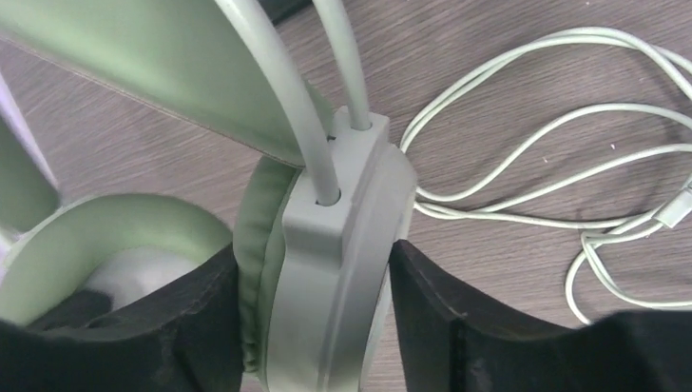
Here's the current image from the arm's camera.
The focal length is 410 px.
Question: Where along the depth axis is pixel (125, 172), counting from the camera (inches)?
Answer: Estimated at 15.6 inches.

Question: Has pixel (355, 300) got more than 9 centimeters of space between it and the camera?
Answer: Yes

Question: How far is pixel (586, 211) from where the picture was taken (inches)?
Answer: About 9.9 inches.

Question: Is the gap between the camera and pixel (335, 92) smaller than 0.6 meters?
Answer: Yes

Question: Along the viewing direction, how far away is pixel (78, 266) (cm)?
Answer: Approximately 16.5 centimeters.

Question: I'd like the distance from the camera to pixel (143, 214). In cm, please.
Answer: 17.8 centimeters, roughly.

